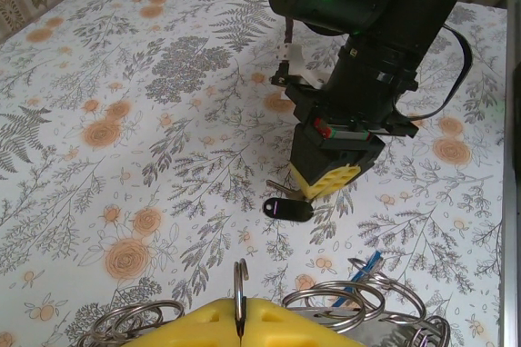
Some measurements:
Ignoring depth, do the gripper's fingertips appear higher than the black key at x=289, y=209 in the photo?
No.
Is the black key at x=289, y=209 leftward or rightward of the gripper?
Right.
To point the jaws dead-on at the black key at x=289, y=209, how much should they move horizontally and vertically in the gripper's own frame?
2.0 in to the right / 3.8 in down.
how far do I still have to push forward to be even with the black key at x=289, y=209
9.1 in.
